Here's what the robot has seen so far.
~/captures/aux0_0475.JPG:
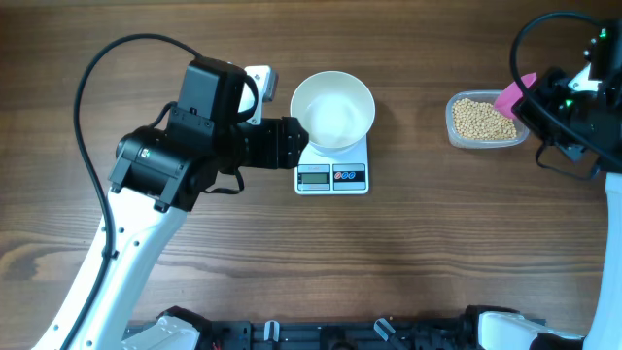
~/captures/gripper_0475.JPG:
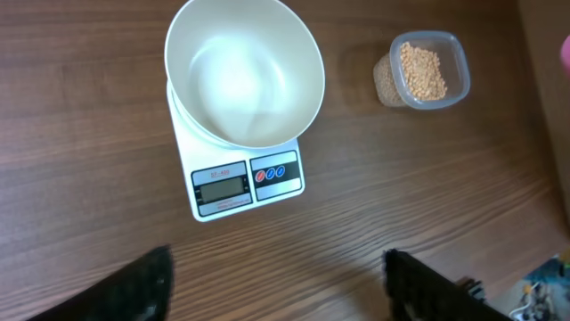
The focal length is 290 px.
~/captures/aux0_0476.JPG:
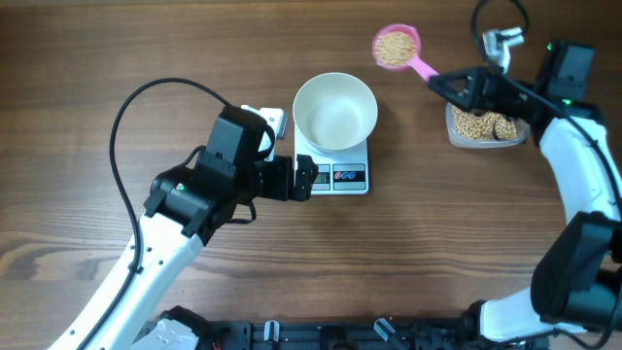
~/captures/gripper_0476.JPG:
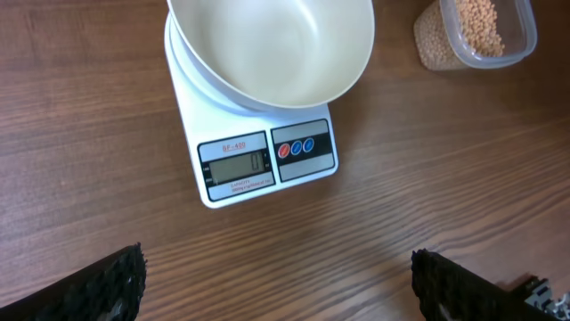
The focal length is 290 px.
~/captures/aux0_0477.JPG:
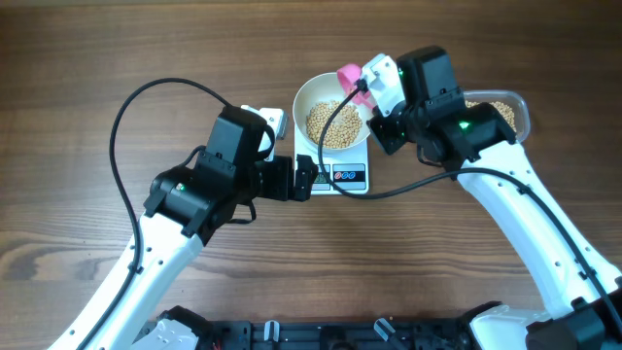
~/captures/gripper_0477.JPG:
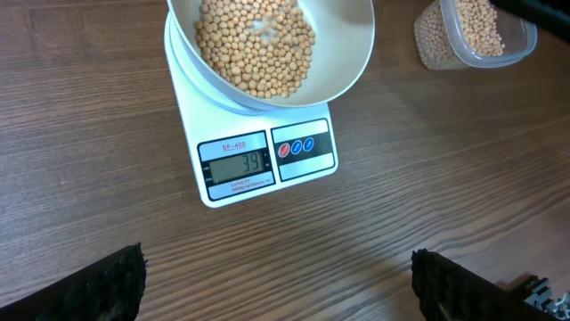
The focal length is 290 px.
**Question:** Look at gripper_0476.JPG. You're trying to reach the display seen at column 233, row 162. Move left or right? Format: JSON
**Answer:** {"result": "left"}

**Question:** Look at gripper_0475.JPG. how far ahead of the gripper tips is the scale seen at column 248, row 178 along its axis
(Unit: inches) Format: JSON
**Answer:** {"result_in": 9.7}

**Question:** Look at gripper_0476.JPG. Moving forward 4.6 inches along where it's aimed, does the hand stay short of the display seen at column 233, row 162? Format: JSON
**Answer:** {"result": true}

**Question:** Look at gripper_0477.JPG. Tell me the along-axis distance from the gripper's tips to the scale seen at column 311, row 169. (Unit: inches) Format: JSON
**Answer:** {"result_in": 8.0}

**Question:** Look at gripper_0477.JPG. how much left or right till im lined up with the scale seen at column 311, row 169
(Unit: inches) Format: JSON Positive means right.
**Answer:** {"right_in": 1.1}

